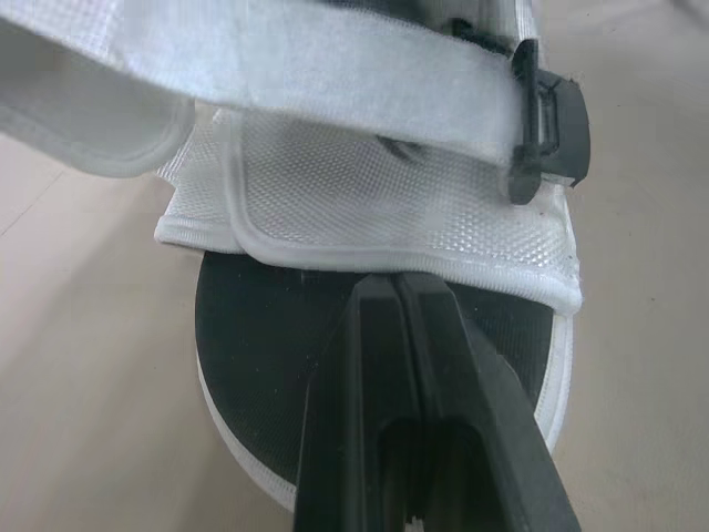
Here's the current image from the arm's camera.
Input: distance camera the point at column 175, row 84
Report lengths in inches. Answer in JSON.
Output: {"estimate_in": 2.5}
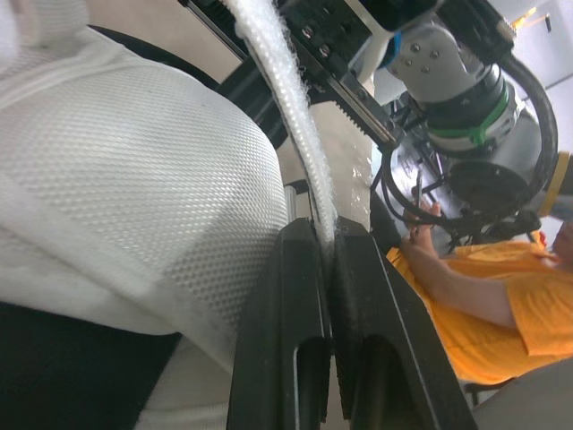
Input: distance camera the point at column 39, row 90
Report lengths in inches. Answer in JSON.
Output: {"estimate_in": 2.9}
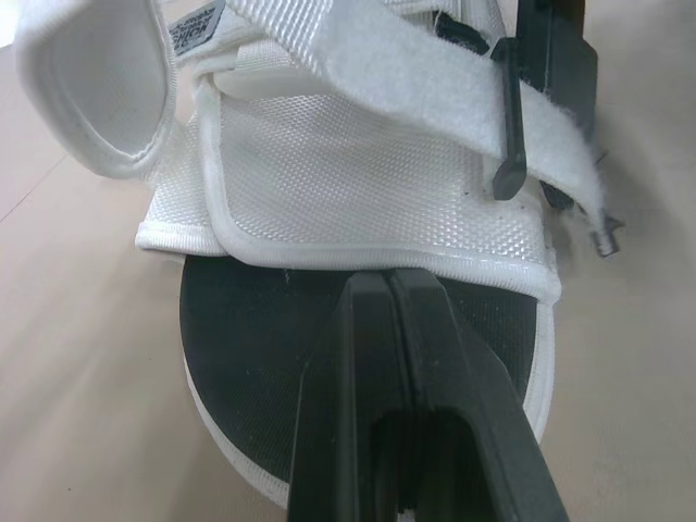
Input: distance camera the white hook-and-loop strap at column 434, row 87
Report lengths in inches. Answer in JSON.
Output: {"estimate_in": 3.1}
